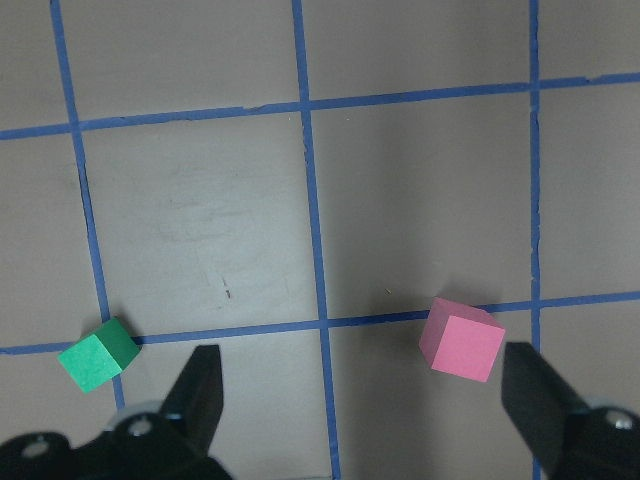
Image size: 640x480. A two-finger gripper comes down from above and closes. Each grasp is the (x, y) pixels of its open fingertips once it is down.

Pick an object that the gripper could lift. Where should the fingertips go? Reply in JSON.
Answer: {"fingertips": [[67, 338], [140, 364]]}

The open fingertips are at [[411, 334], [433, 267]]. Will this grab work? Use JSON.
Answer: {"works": false, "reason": "misses"}

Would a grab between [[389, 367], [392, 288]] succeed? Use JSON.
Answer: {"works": false, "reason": "misses"}

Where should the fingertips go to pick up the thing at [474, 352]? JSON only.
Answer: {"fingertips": [[417, 341], [499, 318]]}

